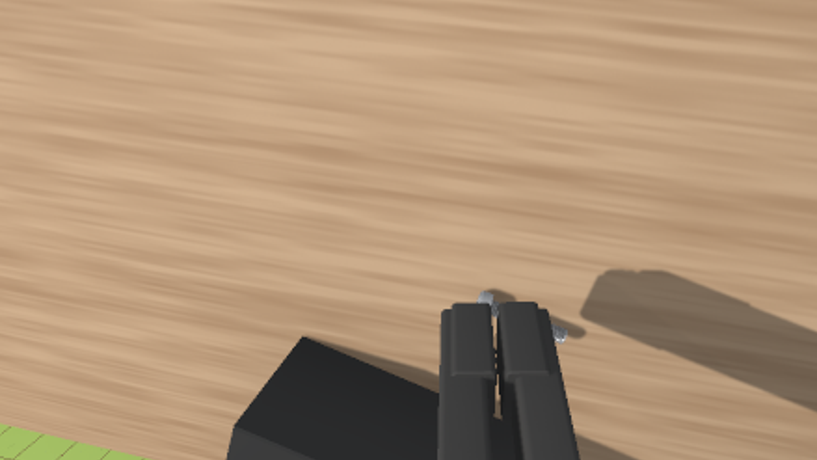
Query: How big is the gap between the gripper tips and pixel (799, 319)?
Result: 10.6 centimetres
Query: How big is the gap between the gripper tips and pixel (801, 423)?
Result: 12.9 centimetres
